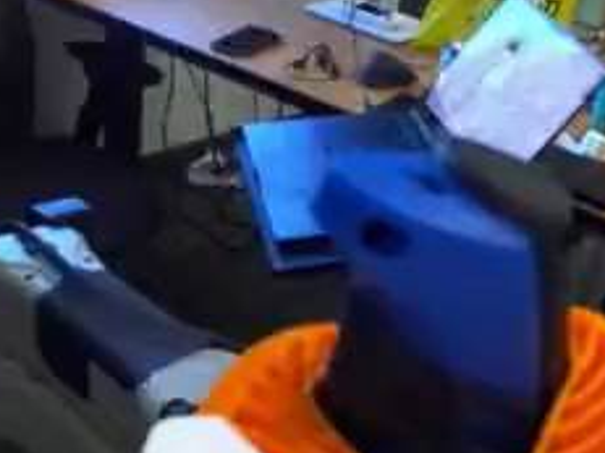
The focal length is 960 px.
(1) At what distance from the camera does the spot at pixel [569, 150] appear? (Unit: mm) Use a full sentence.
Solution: The camera sees the spot at pixel [569, 150] at a depth of 1549 millimetres.
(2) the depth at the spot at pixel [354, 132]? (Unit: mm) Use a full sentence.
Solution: The estimated depth of the spot at pixel [354, 132] from the camera is 1270 millimetres.
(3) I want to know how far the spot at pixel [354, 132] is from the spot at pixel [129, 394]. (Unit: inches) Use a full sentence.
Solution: The direct distance between the spot at pixel [354, 132] and the spot at pixel [129, 394] works out to 33.8 inches.
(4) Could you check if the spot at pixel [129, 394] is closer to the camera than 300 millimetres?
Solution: no
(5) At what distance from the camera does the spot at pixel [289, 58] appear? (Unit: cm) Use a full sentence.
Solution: The spot at pixel [289, 58] appears at a camera distance of 181.4 centimetres.
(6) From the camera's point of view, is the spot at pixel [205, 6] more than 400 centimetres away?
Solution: no
